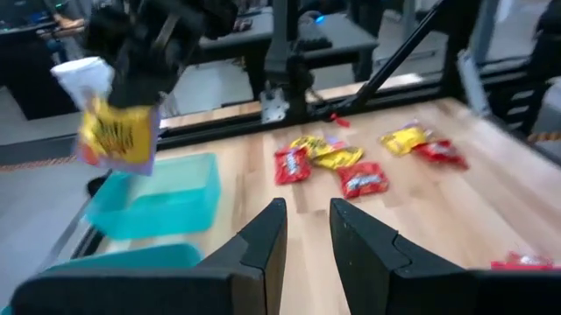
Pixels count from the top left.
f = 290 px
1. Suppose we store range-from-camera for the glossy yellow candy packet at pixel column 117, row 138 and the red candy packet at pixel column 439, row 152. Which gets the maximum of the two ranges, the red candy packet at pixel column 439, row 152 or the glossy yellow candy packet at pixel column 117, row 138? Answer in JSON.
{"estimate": "the red candy packet"}
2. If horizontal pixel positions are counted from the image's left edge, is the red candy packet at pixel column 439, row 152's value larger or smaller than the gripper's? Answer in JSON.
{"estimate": "larger"}
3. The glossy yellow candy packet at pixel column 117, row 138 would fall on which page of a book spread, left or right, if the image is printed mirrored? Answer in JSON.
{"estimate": "right"}
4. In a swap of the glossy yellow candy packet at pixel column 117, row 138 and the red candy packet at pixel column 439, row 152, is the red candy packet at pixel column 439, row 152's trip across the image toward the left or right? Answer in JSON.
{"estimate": "left"}
